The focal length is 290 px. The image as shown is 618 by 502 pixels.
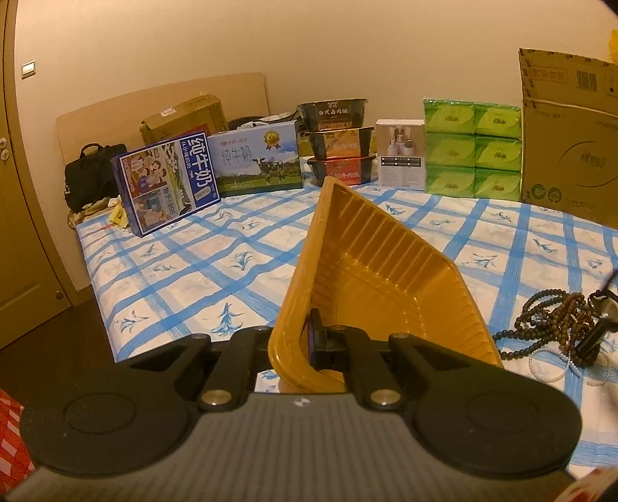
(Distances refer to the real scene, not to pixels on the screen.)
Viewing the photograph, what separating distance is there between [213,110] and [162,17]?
0.747 metres

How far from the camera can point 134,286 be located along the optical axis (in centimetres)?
45.6

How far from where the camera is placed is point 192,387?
71mm

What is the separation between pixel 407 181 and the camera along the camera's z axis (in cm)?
72.2

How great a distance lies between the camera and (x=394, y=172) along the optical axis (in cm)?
73.1

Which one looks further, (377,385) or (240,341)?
(240,341)

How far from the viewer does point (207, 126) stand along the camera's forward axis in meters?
1.343

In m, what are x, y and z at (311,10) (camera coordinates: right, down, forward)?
(0.058, -1.338, 1.242)

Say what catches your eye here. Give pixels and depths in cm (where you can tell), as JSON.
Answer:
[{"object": "door", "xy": [19, 216]}, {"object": "white pearl bracelet", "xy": [549, 363]}, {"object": "blue-and-white checked cover", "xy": [216, 255], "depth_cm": 52.7}, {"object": "big cardboard box", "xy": [572, 135]}, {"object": "orange plastic tray", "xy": [371, 278], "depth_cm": 33.6}]

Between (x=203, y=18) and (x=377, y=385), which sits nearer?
(x=377, y=385)

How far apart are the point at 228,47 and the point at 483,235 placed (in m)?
1.798

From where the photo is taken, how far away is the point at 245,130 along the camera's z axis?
79.1 cm

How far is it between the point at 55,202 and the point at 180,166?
97.5 cm

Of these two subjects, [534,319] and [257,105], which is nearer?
[534,319]

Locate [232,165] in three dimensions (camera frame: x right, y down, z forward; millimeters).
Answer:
(-210, -243, 842)

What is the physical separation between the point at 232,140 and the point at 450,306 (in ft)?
2.448

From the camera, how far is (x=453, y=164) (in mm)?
627

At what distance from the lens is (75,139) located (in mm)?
1029
